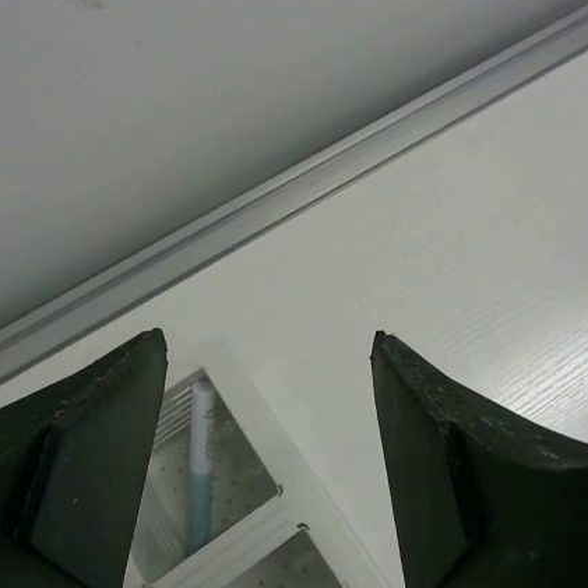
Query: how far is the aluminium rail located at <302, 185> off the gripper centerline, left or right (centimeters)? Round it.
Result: About 2 centimeters right, I think.
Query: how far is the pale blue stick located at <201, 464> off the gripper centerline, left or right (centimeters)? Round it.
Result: About 4 centimeters left, I think.
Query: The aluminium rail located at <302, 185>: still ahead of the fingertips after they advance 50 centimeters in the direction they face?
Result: no
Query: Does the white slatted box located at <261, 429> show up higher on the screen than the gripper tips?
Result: No.
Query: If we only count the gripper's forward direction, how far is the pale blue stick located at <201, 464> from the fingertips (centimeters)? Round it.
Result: I'd say 4 centimeters.
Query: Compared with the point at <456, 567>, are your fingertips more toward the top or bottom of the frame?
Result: The fingertips are closer to the top edge than the point at <456, 567>.
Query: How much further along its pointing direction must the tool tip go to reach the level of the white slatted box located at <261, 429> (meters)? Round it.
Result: About 0.03 meters.
